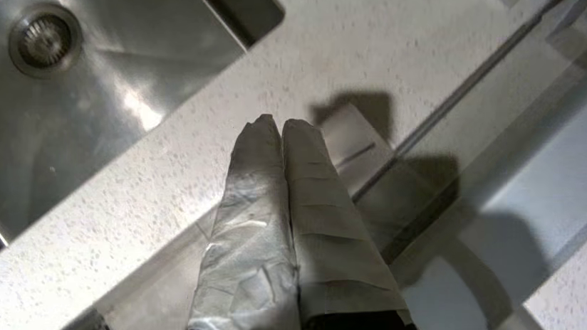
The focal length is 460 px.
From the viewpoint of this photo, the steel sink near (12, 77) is 67.7 cm away.
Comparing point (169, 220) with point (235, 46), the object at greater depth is point (235, 46).
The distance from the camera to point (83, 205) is 43.1 cm.
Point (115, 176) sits 43.3 cm from the camera.
